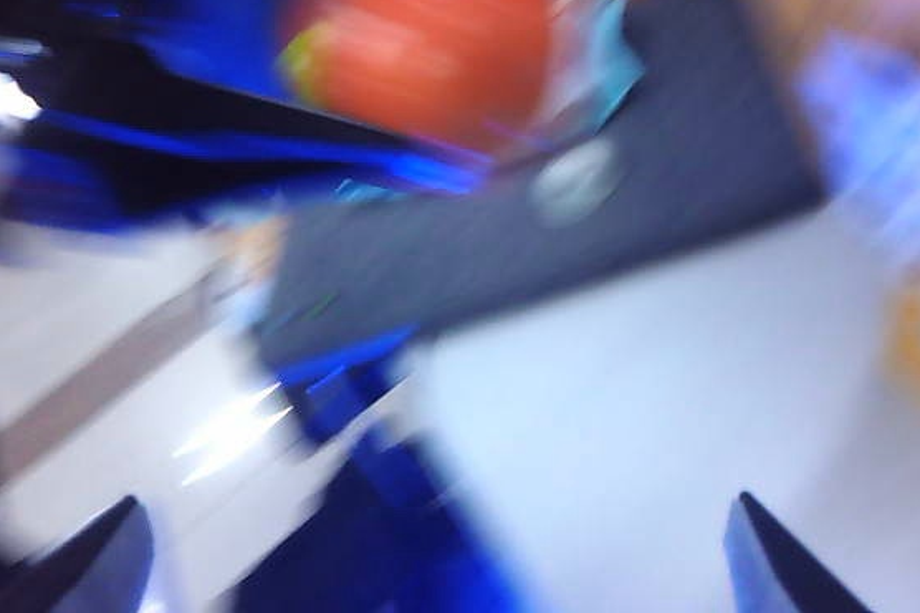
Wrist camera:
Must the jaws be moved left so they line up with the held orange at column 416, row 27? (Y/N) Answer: Y
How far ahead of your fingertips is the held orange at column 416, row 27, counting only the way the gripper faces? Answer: ~0.110 metres
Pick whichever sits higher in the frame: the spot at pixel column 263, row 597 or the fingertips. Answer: the fingertips
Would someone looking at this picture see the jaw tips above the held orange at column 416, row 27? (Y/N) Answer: N
